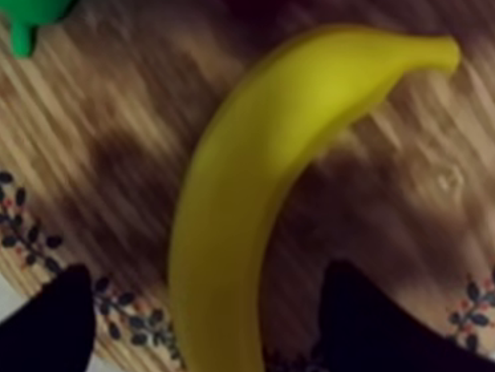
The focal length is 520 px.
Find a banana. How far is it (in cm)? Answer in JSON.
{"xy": [276, 144], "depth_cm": 15.0}
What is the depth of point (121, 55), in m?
0.185
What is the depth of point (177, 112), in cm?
18.5
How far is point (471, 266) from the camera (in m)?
0.172
